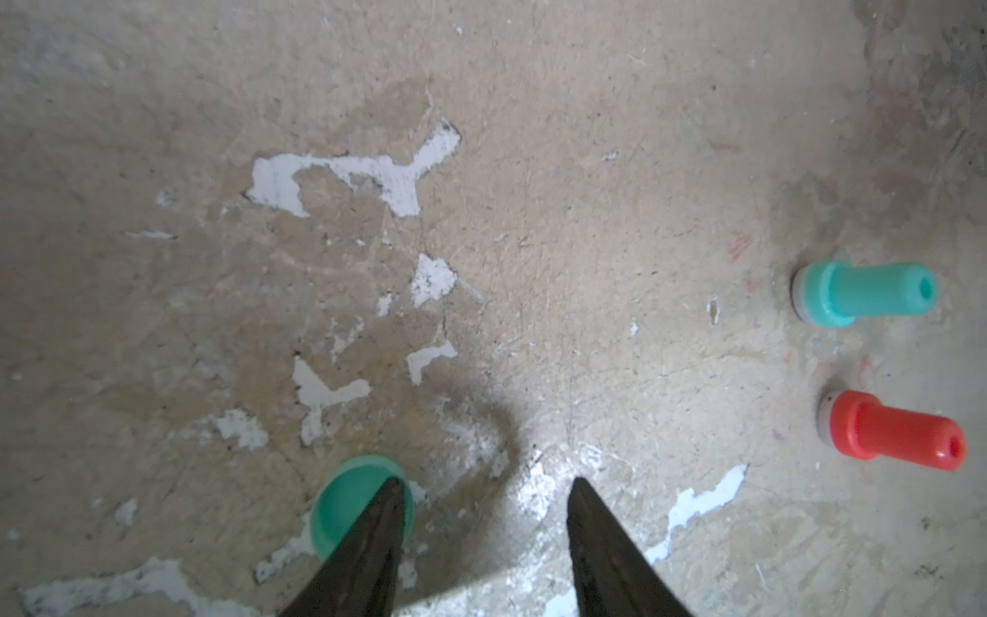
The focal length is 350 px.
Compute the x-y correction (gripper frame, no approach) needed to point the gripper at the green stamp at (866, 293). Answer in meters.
Move 0.141 meters right and 0.033 meters up.
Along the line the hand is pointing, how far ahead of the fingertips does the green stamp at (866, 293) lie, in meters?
Roughly 0.054 meters.
